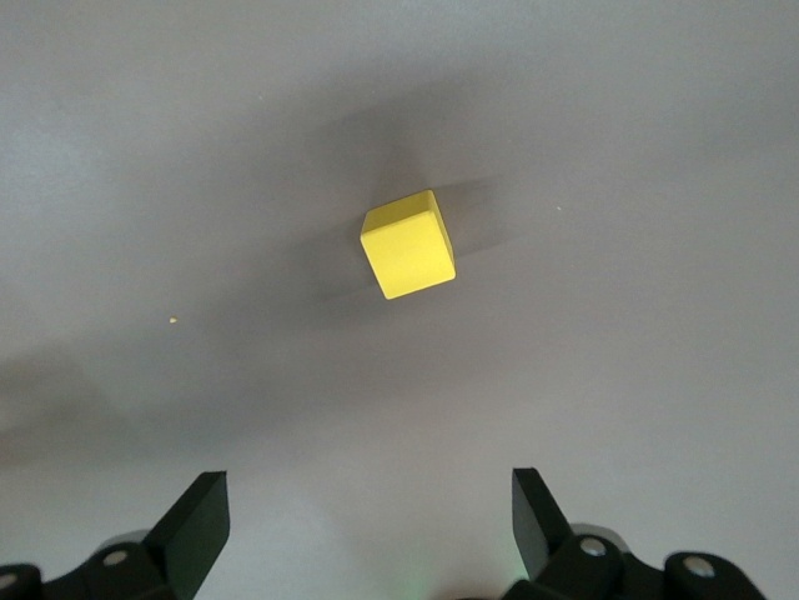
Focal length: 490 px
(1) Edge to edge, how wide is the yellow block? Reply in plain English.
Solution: In reality, the yellow block is 0.051m wide.
